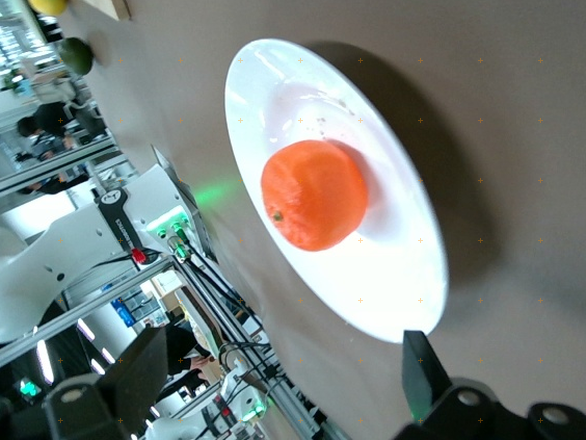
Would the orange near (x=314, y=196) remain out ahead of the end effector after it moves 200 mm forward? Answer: No
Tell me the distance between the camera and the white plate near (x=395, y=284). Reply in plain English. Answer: Approximately 258 mm.
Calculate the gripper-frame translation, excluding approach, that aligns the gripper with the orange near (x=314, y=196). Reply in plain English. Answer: Shift it 12 mm to the right and 48 mm up.
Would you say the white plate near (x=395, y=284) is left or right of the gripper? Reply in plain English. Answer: Right, no doubt.
